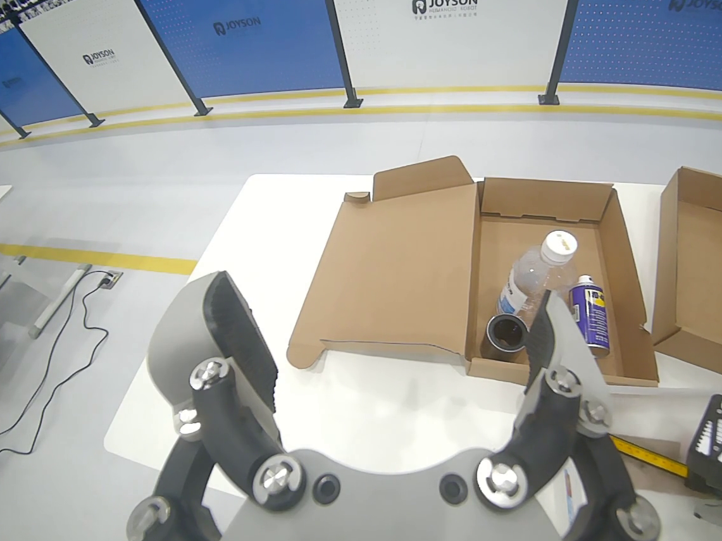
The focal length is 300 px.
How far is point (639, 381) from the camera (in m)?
0.321
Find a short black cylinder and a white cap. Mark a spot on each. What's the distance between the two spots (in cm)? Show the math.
Short black cylinder: at (504, 339), depth ~ 37.7 cm
White cap: at (560, 244), depth ~ 29.2 cm
Difference in the image plane ~ 11.2 cm
Depth difference = 37.7 - 29.2 = 8.5 cm
Distance = sqrt(difference in the image plane**2 + depth difference**2) = sqrt(11.2**2 + 8.5**2) = 14.1 cm
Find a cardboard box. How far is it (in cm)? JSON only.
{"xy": [417, 261], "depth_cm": 47.2}
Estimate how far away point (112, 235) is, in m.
1.902
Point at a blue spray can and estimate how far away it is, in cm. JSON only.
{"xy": [588, 304], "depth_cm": 39.9}
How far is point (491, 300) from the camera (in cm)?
46.8
